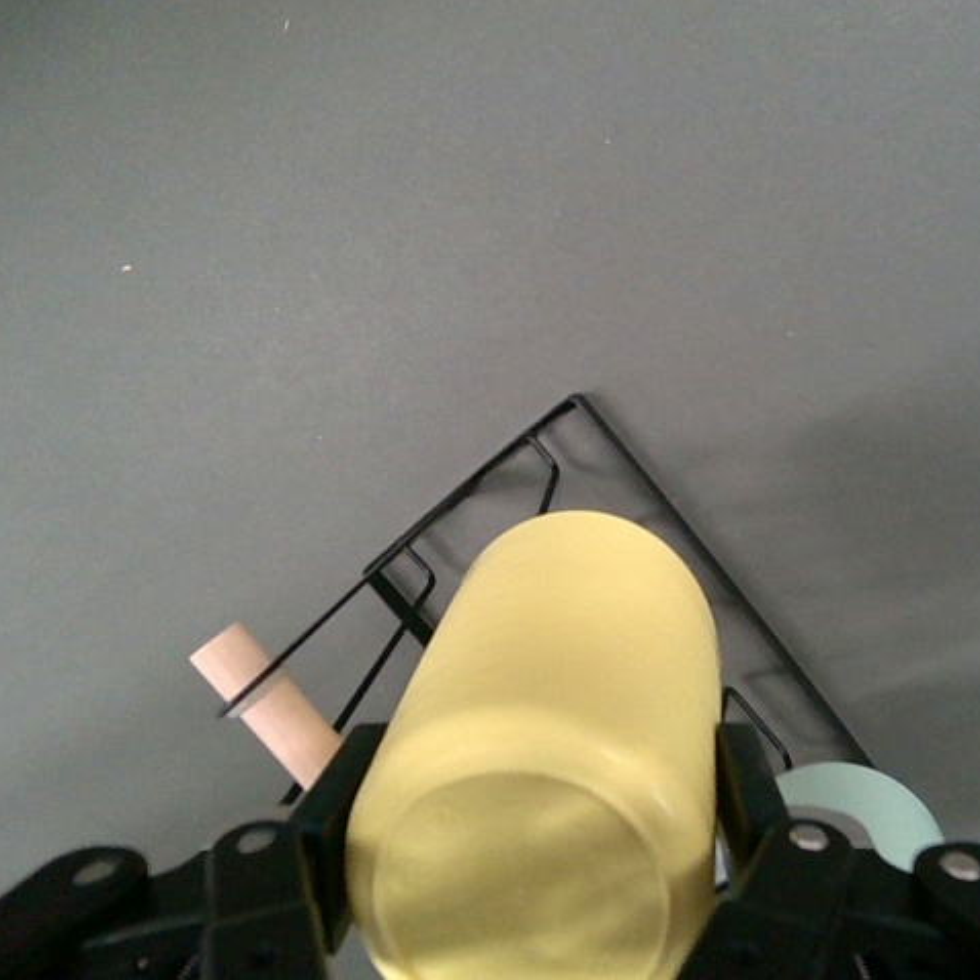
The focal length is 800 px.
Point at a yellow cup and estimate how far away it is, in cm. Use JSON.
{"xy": [532, 831], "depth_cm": 11.2}
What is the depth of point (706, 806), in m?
0.120
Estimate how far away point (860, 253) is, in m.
0.304
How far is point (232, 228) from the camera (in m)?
0.341
